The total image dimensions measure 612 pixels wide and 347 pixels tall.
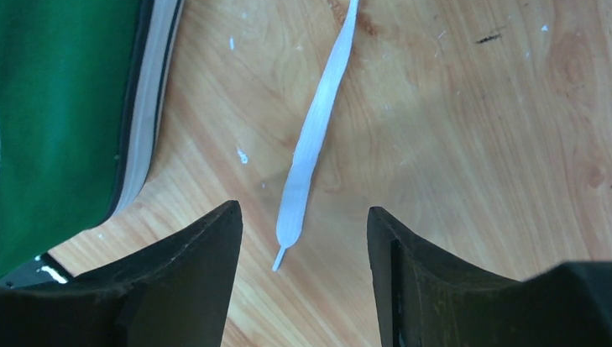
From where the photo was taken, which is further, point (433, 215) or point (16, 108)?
point (433, 215)

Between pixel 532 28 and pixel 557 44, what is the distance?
0.010 m

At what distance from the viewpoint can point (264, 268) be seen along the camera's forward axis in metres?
0.186

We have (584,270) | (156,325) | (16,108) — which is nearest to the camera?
(584,270)

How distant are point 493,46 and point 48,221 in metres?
0.163

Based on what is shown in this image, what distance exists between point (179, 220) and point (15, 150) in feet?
0.259

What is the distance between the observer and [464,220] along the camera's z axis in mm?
154

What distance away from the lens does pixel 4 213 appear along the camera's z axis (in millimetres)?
115

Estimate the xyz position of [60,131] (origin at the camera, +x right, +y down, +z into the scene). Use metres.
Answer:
(-0.076, -0.013, 0.112)

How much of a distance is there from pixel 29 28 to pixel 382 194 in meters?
0.129

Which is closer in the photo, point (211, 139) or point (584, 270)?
point (584, 270)

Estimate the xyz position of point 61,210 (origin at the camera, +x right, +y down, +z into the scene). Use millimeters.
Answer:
(-84, 13, 127)

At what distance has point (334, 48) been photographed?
0.416 feet

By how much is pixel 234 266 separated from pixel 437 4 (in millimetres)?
117

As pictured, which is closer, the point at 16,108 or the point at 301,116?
the point at 16,108

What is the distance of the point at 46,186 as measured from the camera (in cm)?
11.9

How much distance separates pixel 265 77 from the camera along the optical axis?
136 mm

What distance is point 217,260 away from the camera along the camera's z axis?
116 millimetres

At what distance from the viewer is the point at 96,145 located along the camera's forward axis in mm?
121

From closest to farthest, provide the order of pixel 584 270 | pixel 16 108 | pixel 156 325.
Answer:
pixel 584 270, pixel 156 325, pixel 16 108

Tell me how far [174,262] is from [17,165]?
2.57 inches

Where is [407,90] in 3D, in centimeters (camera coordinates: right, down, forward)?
(3.7, -3.0, 13.0)

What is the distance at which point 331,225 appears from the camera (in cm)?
16.6
